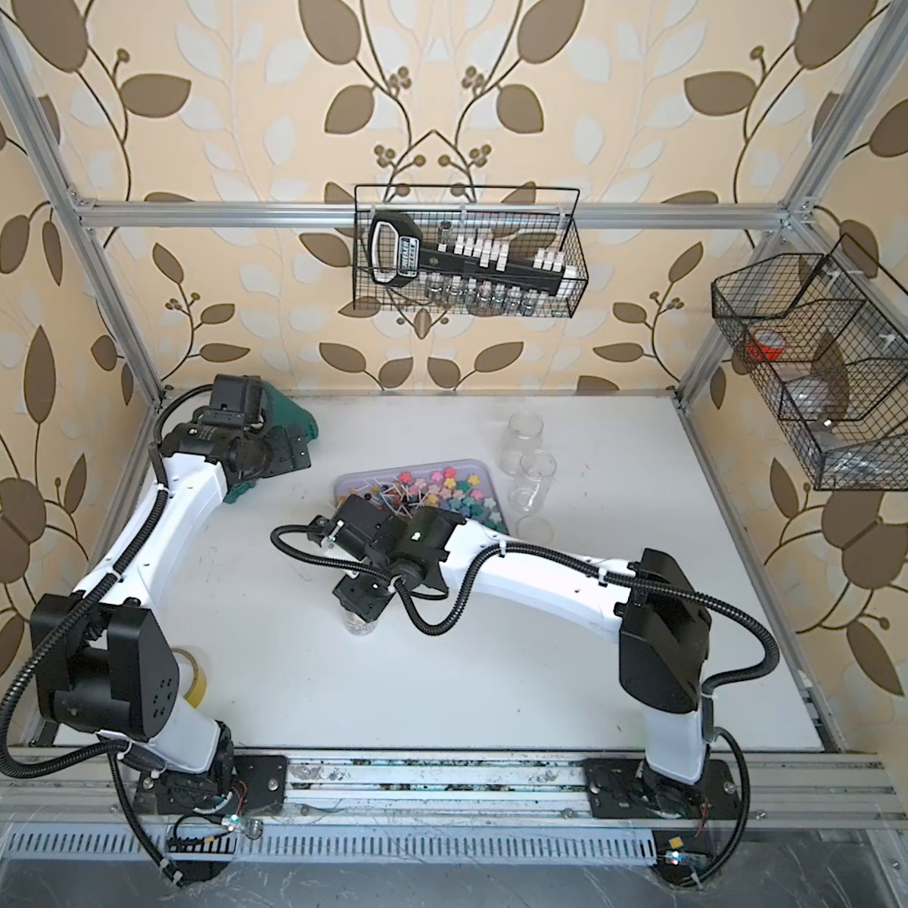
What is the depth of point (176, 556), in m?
0.52
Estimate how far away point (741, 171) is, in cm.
89.0
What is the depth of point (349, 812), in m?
0.74
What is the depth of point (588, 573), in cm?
49.8
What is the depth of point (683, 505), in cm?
105.1
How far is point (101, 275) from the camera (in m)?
1.02
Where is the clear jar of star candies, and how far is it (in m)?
(525, 428), 1.022 m
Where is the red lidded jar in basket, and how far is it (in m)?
(769, 348), 0.827 m
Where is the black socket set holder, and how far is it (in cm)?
(486, 272), 84.1 cm
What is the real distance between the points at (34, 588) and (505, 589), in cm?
73.2
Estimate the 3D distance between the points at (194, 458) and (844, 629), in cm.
96.4
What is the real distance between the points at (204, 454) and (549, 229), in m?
0.69
